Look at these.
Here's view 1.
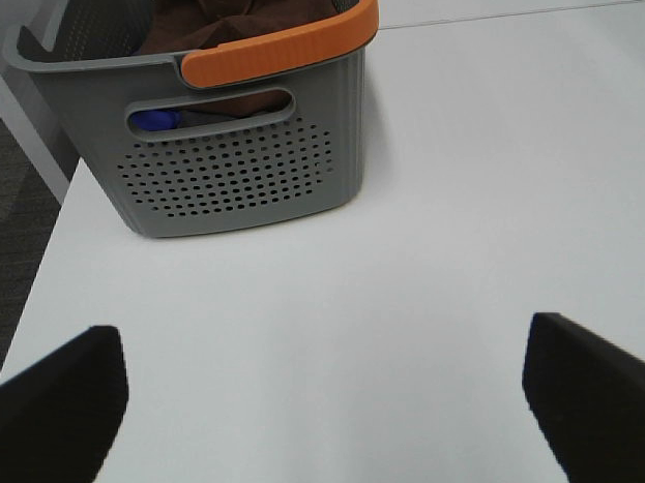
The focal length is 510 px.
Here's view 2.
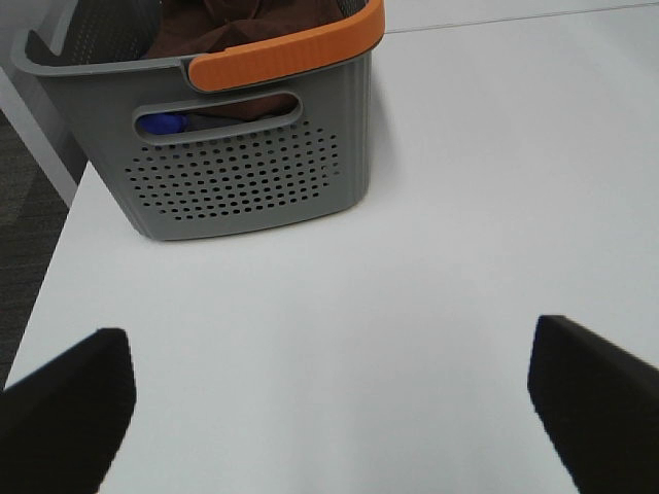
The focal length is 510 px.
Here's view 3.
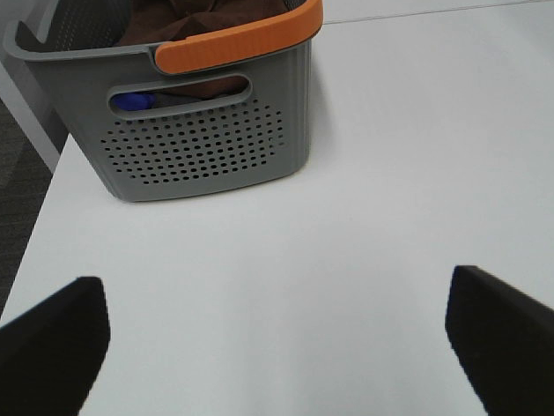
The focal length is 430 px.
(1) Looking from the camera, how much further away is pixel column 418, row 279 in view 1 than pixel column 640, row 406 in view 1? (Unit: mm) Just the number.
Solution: 345
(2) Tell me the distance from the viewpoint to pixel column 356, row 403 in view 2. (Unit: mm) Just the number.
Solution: 364
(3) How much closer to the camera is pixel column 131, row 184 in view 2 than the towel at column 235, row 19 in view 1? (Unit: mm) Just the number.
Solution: 142
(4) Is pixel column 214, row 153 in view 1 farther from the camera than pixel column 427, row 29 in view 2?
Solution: No
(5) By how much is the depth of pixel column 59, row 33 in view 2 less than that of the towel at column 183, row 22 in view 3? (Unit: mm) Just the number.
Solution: 99
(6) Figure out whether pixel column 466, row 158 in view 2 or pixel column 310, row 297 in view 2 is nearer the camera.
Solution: pixel column 310, row 297 in view 2
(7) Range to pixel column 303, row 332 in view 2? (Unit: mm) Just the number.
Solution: 405
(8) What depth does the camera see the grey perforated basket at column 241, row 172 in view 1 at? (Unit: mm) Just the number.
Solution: 418
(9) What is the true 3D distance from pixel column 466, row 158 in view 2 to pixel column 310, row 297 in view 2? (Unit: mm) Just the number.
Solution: 227
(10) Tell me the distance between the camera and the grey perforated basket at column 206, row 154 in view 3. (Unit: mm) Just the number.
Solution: 421
